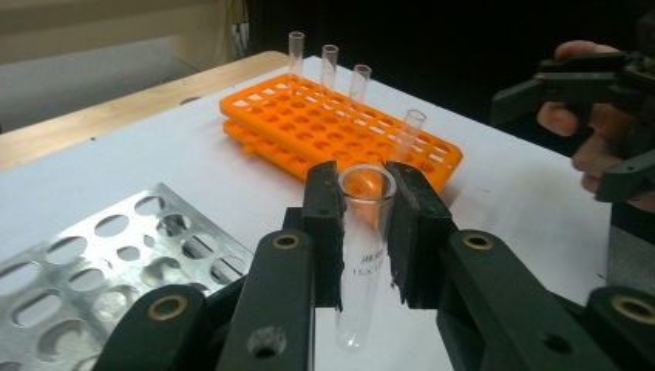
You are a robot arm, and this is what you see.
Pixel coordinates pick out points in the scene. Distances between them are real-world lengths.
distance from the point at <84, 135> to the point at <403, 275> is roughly forty-five centimetres
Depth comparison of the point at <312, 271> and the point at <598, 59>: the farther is the point at <598, 59>.
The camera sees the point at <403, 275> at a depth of eight centimetres.
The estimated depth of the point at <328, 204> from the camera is eight centimetres.
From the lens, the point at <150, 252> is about eighteen centimetres away.
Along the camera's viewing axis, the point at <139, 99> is forty-seven centimetres out.
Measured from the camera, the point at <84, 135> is forty centimetres away.
